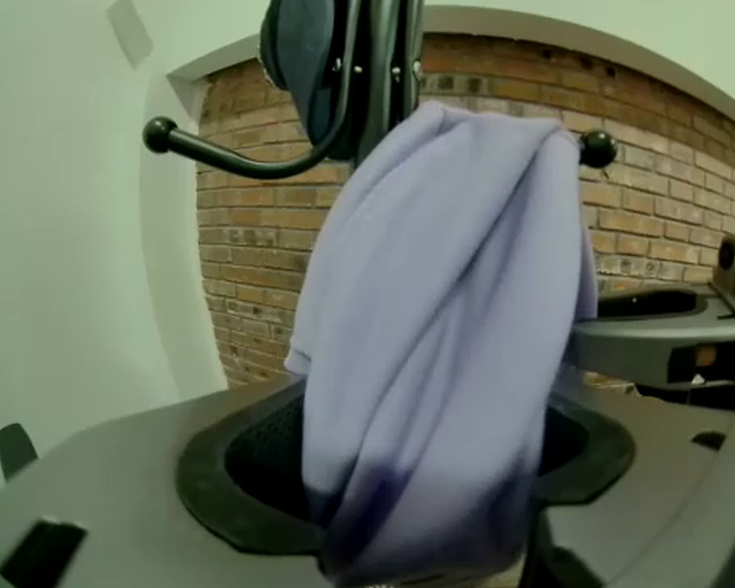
**Question:** Compared with the spot at (313, 115), is the spot at (353, 150) farther from the camera? Return a boolean.
**Answer:** true

**Question:** What is the distance between the spot at (244, 142) and the spot at (269, 313), measured point to point? Roughly is fine. Tell me briefly.
**Answer:** About 51 centimetres apart.

**Question:** the depth at the spot at (244, 142)? Roughly is fine. Tell me briefly.
**Answer:** Close to 60 centimetres.

**Question:** Out of the spot at (439, 97) and the spot at (234, 227), which is closer in? Answer in a sentence.
**Answer:** I'd say the spot at (439, 97).

